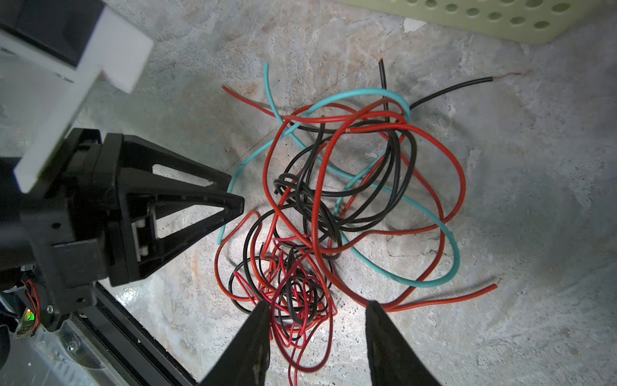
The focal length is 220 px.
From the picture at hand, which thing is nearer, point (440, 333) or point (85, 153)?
point (85, 153)

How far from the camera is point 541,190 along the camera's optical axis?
170 millimetres

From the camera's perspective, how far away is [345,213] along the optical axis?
0.201m

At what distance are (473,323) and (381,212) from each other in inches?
4.51

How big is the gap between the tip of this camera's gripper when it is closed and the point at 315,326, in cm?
12.6

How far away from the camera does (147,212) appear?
5.40 inches

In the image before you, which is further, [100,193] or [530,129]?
[530,129]

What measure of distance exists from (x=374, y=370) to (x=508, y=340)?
0.548 ft

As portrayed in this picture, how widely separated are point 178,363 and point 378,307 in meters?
0.267

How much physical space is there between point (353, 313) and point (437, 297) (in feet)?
0.240

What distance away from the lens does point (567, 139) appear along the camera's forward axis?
16.6cm

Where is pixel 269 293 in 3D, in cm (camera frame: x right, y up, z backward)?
(-4.3, -9.3, -21.1)

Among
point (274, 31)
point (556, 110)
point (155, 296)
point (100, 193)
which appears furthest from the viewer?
point (155, 296)

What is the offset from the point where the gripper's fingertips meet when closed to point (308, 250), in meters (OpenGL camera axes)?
(-0.005, 0.000, -0.105)

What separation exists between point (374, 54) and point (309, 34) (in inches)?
2.62

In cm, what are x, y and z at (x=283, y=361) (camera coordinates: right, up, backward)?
(-3.0, -15.5, -21.0)

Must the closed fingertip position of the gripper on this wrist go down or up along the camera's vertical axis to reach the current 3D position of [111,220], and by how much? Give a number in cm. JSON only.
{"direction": "up", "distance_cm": 3.5}

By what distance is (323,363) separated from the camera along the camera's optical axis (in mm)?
199

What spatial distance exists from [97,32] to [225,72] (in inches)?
5.38

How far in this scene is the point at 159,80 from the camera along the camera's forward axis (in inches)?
9.74

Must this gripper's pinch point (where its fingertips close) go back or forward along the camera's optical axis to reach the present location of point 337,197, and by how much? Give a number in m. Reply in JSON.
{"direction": "forward", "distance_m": 0.106}

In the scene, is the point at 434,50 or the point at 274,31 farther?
the point at 274,31

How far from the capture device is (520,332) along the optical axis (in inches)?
6.74

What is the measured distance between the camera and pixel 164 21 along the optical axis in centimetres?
24.8

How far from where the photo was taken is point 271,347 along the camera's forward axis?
212 millimetres

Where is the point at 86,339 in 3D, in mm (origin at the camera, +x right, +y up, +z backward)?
(-272, -165, -258)

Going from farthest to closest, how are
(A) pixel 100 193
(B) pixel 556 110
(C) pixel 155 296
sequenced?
(C) pixel 155 296, (B) pixel 556 110, (A) pixel 100 193
